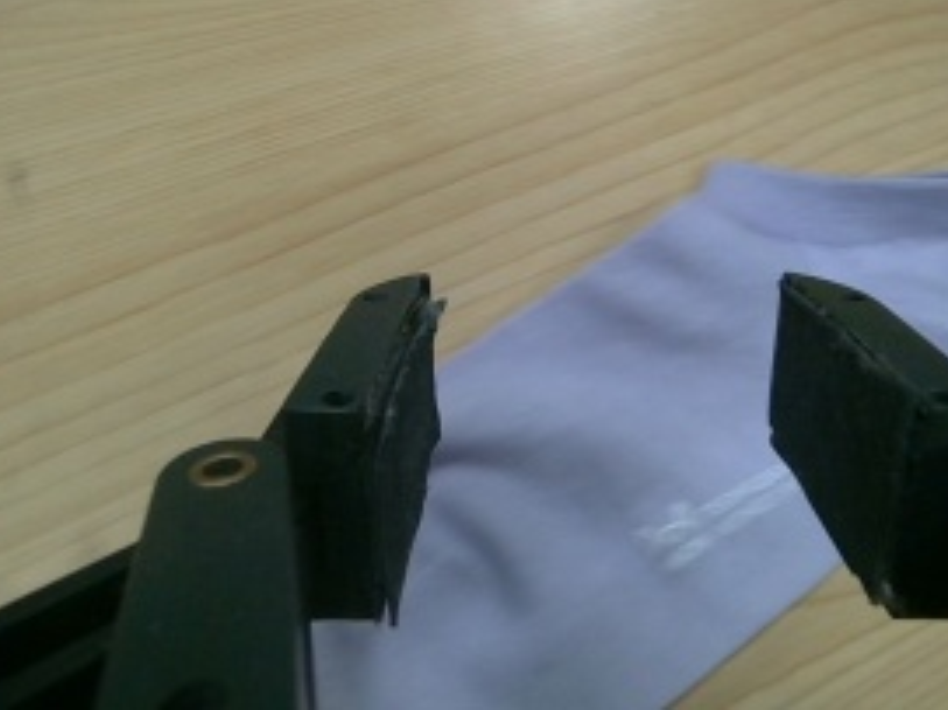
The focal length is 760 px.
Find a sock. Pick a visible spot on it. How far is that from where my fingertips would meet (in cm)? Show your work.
Where the fingertips would meet: at (558, 257), depth ≈ 10.8 cm
Sock: at (624, 543), depth ≈ 14.9 cm
Ahead = object depth − fingertip depth = 14.9 − 10.8 = 4.1 cm
Right of the fingertips ≈ 1.5 cm
Down from the fingertips ≈ 5.4 cm
Distance = √(ahead² + right² + down²) = √(4.1² + 1.5² + 5.4²) = 6.9 cm
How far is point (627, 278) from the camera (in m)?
0.170
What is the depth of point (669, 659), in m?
0.140
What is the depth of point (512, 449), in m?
0.154
